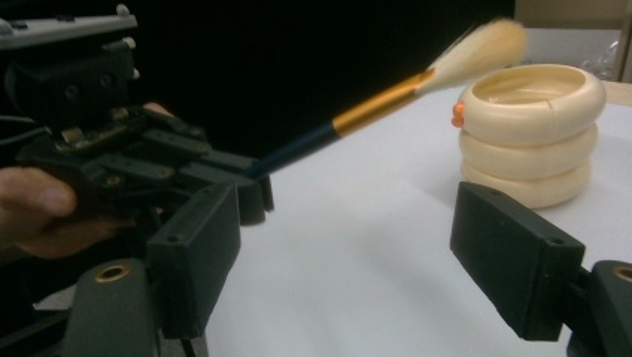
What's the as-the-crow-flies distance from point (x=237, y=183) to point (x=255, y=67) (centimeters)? 66.9
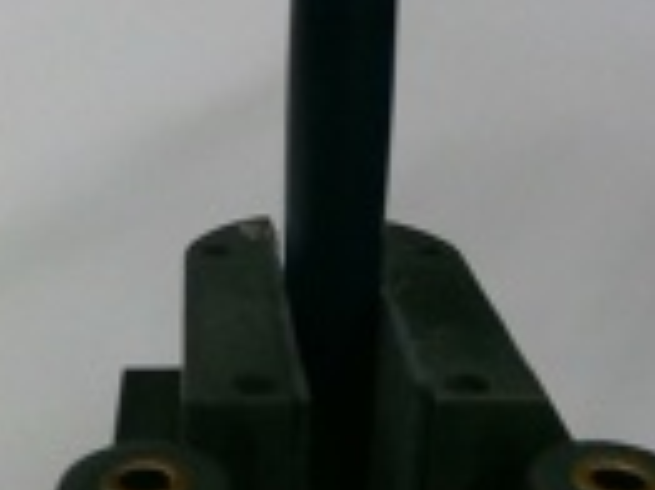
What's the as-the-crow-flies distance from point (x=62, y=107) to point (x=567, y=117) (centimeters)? 18.4
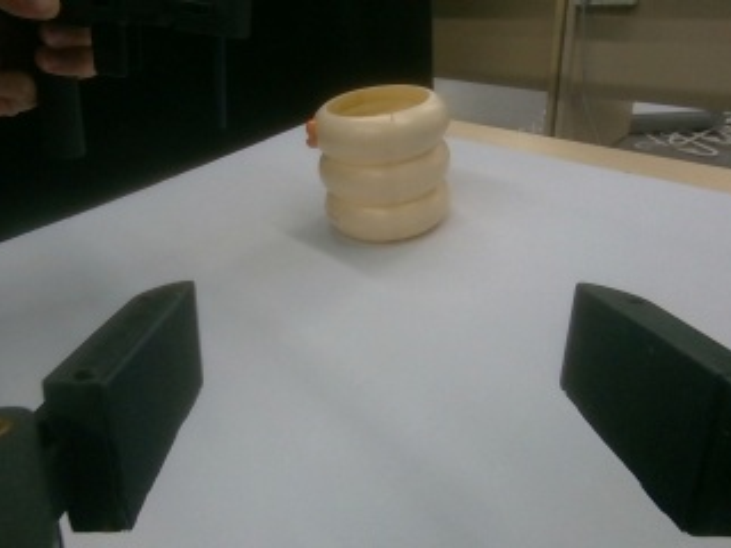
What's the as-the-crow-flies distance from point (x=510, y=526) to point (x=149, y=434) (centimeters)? 17.3
